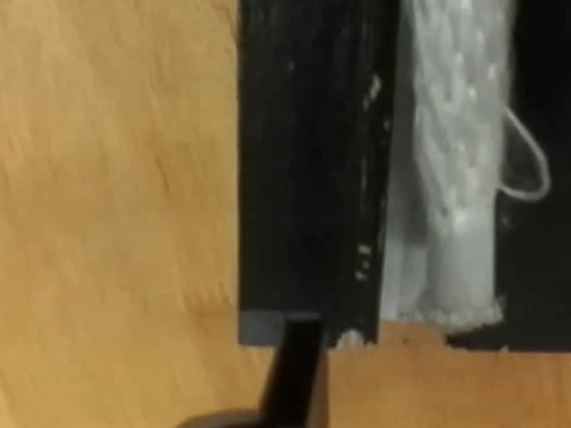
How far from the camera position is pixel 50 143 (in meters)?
0.23

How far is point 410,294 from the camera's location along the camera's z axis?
17.7 cm

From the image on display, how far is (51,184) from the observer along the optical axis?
23.8 centimetres

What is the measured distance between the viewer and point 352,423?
0.842 ft

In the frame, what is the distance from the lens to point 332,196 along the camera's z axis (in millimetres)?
170

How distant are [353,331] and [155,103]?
0.08 metres

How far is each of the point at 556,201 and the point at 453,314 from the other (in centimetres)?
2.9

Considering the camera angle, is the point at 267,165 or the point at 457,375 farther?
the point at 457,375

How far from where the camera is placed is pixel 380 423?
10.07 inches

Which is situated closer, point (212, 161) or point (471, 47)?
point (471, 47)

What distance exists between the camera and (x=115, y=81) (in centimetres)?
22.6

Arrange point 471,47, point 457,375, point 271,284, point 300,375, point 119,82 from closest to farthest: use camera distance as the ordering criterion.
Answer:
point 300,375 < point 471,47 < point 271,284 < point 119,82 < point 457,375

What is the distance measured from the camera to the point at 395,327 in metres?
0.24

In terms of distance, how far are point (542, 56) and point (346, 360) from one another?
0.12 meters

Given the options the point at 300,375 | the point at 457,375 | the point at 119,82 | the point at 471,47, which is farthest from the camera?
the point at 457,375

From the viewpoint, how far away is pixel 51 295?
250mm

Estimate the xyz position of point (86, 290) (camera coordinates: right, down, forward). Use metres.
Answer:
(-0.051, 0.020, 0.248)

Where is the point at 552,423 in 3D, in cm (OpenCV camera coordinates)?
(7.5, 5.9, 25.1)

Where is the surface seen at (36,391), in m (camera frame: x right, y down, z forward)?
(-0.067, 0.049, 0.261)

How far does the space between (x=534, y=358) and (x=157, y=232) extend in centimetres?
10.5

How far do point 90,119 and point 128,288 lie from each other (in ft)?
0.15

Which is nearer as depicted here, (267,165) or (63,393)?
(267,165)

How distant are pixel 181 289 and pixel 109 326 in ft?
0.07
